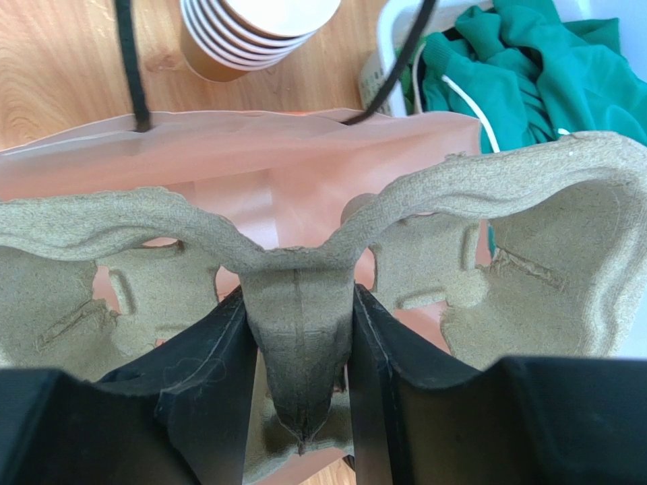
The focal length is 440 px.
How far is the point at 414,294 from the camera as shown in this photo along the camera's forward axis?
158 mm

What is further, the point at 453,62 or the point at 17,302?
the point at 453,62

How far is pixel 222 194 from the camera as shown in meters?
0.355

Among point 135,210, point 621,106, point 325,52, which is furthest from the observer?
point 325,52

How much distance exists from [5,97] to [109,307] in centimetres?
27.6

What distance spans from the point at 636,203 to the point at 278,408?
110 millimetres

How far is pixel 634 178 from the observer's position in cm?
11.2

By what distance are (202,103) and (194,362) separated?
1.162 ft

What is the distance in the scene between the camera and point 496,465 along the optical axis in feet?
0.134

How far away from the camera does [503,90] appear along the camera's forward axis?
1.103ft

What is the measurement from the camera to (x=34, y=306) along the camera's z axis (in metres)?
0.127

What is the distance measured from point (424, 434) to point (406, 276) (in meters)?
0.100

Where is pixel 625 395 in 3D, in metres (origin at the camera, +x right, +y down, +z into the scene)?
(0.023, 0.012, 0.034)

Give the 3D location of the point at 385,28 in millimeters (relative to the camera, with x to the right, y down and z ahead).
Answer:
(49, -171, 348)

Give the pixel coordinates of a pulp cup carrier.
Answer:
[522, 222]

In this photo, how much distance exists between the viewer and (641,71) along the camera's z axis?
0.437 metres

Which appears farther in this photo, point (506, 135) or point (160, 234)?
point (506, 135)

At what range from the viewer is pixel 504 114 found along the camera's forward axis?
33.8 cm
